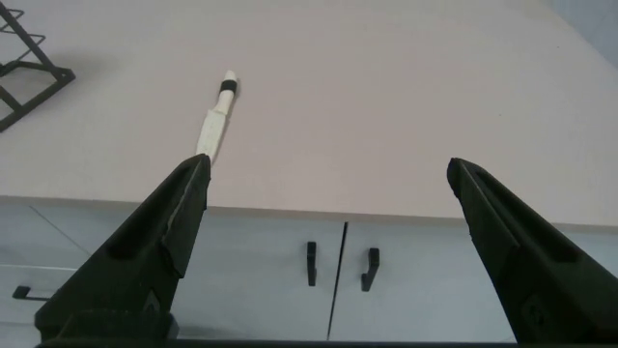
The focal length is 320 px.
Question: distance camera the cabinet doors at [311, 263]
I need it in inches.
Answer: Somewhere near 17.0 inches.

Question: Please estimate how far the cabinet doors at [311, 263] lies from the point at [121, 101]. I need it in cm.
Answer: They're about 36.5 centimetres apart.

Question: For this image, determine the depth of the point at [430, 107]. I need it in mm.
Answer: Maybe 448 millimetres.

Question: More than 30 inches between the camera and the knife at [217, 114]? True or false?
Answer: False.

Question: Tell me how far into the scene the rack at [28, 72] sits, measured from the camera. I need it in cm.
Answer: Approximately 50.2 centimetres.

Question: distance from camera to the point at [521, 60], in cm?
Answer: Maybe 52.1 centimetres.

